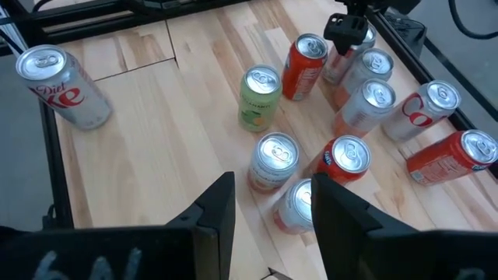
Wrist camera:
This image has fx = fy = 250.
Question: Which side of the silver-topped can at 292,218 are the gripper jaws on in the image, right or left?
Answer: left

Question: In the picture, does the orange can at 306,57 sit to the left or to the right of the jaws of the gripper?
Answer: right

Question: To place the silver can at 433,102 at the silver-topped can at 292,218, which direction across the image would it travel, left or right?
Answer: left

